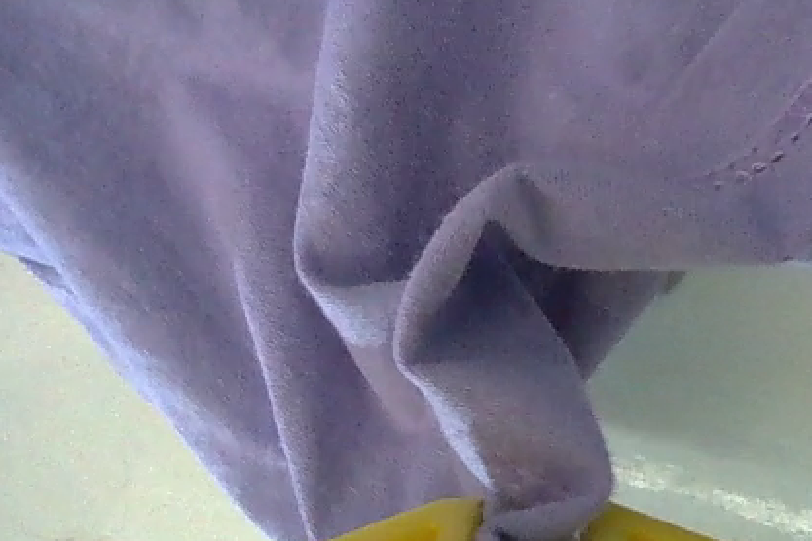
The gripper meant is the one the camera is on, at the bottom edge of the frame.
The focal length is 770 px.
how do i move the hand so it points straight at the purple cloth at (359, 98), left/right and up/down Left 2.3 cm / up 4.6 cm.
How far does the hand need to go straight ahead to be even with the purple cloth? 3.2 cm.
